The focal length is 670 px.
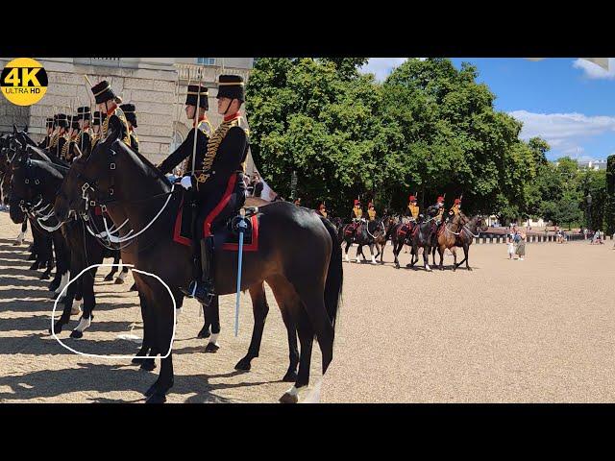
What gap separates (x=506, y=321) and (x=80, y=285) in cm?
818

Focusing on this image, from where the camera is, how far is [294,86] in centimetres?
1823

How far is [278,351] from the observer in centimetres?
884

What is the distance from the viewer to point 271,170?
18984 millimetres

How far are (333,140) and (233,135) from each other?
734 inches

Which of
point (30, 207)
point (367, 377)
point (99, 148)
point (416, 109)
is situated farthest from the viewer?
point (416, 109)

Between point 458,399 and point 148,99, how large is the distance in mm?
13107

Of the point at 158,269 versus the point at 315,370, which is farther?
the point at 315,370

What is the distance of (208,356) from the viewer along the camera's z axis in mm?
8398

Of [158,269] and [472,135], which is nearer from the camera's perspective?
[158,269]

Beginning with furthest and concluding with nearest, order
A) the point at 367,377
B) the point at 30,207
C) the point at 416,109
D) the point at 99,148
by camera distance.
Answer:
the point at 416,109
the point at 30,207
the point at 367,377
the point at 99,148

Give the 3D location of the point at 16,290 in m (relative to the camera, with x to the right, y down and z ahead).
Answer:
(-5.43, 1.12, 12.59)

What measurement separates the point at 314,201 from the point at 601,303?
983 cm

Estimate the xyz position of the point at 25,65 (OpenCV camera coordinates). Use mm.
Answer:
(-4019, -2348, 9594)

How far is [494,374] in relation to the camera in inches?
337

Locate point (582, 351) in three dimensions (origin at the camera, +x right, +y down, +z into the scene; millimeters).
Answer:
(4278, 1889, 10461)

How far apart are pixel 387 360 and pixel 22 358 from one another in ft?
15.0

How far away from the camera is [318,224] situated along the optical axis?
700 cm

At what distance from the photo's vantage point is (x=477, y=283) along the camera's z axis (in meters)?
21.4

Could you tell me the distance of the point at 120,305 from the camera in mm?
11852

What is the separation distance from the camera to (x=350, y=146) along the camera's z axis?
30.3m

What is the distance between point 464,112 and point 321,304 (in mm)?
39500
